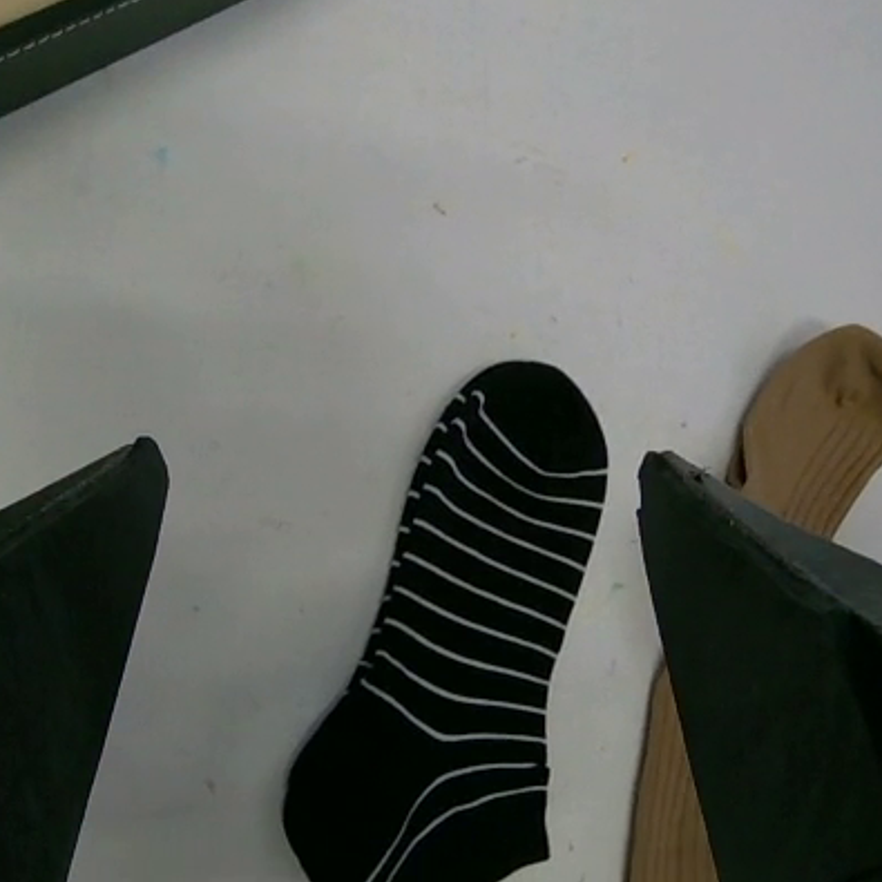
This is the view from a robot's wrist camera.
If the arm drove the camera straight at either of the tan sock at <833, 407> or the black striped sock at <418, 787> at the same speed, which would leave more time to stop before impact?
Answer: the tan sock
In a left-to-right scan of the image, is the tan sock at <833, 407> met before or after the midpoint?
Answer: after
If I tell someone to run a cable straight from the camera to one object, which needs more cable, the black striped sock at <418, 787> or the tan sock at <833, 407>?
Answer: the tan sock
Which of the tan sock at <833, 407> or the black striped sock at <418, 787> could be slid right, as the camera sees it, without getting any closer to the other?
Answer: the tan sock
Sweeping a ruler's edge bottom-to-top across the picture, which object does it meet first, the black striped sock at <418, 787> or the tan sock at <833, 407>?
Answer: the black striped sock
